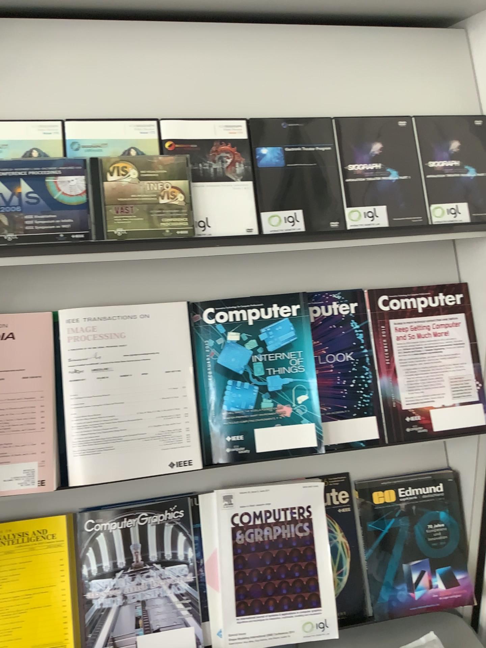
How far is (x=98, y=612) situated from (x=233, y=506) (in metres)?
0.29

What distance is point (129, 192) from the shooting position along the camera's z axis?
78cm

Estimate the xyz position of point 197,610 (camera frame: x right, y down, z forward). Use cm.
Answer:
(-8, 53, 98)

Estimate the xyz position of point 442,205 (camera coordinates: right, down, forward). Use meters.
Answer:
(0.33, -0.18, 0.88)

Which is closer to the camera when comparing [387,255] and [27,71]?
[27,71]

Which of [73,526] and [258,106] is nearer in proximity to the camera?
[258,106]

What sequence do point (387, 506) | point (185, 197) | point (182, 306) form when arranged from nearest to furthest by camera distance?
point (185, 197) < point (182, 306) < point (387, 506)

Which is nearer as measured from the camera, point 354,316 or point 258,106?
point 258,106

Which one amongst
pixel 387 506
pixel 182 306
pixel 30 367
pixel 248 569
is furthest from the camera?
pixel 387 506

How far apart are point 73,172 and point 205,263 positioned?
0.28 meters

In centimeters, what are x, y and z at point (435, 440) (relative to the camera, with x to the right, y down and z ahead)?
(39, 25, 108)

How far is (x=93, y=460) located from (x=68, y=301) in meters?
0.27

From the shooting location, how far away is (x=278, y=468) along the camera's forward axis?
1050mm

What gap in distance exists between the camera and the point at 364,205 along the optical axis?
2.79 feet

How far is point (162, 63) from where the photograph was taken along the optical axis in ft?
2.77

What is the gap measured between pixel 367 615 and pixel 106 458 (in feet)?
2.03

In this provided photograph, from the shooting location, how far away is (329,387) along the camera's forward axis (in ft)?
3.07

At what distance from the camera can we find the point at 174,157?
0.80m

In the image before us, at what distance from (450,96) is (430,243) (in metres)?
0.26

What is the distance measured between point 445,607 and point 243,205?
0.90 metres

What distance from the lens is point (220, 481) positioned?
1.01 m

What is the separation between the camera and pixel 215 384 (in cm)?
91

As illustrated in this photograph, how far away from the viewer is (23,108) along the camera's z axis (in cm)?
79
